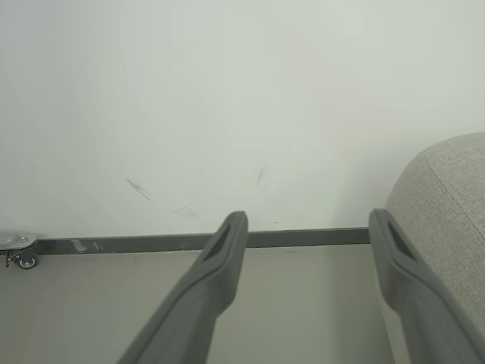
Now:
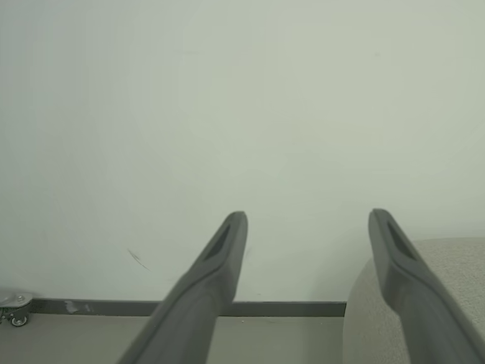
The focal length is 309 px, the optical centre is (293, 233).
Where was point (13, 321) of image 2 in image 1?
[20, 263]
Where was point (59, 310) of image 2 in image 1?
[67, 249]
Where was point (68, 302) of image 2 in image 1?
[75, 241]
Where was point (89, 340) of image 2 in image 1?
[100, 278]
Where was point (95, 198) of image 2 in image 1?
[79, 116]
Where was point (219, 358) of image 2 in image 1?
[238, 290]
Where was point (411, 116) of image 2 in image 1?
out of view
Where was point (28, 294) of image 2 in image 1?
[31, 234]
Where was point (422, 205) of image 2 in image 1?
[475, 97]
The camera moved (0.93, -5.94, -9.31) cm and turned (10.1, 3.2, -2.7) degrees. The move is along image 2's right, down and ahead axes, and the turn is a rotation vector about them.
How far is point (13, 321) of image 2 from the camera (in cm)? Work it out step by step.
Same point in image 1: (20, 263)
Lens distortion: too large to triangulate
Depth ≈ 75.8 cm
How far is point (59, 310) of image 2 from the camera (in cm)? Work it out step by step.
Same point in image 1: (67, 249)
Lens distortion: too large to triangulate
Depth ≈ 81.1 cm
